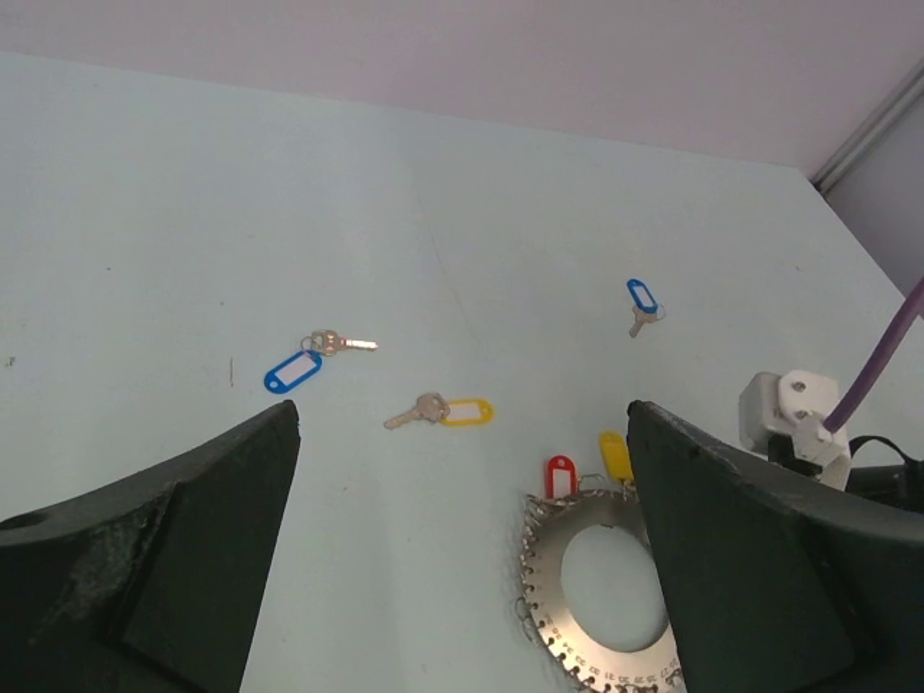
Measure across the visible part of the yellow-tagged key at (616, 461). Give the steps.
True span ~ 4.2 cm
Edges: (611, 432), (620, 480)
Span in pixels = sqrt((620 - 611)**2 + (480 - 432)**2) = 49 px
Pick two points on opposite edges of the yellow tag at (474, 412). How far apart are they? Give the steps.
True span ~ 3.6 cm
Edges: (449, 412), (493, 412)
Span in pixels = 493 - 449 = 44 px
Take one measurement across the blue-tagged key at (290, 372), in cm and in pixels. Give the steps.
True span ~ 4.7 cm
Edges: (267, 389), (317, 355)
Span in pixels = sqrt((317 - 267)**2 + (389 - 355)**2) = 60 px
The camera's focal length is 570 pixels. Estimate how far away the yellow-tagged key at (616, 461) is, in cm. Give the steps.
Distance = focal length * true span / span in pixels = 570 * 4.2 / 49 = 48.9 cm
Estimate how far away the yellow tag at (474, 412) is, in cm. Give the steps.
Distance = focal length * true span / span in pixels = 570 * 3.6 / 44 = 46.6 cm
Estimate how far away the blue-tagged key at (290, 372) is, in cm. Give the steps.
Distance = focal length * true span / span in pixels = 570 * 4.7 / 60 = 44.6 cm
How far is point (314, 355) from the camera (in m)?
0.45
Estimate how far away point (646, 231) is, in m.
0.68
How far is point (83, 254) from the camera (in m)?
0.44
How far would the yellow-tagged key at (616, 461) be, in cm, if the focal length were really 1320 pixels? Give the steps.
Distance = focal length * true span / span in pixels = 1320 * 4.2 / 49 = 113.1 cm
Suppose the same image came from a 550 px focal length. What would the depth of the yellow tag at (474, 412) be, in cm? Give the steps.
Distance = focal length * true span / span in pixels = 550 * 3.6 / 44 = 45.0 cm
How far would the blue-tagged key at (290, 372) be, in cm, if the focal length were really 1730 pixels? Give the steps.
Distance = focal length * true span / span in pixels = 1730 * 4.7 / 60 = 135.5 cm
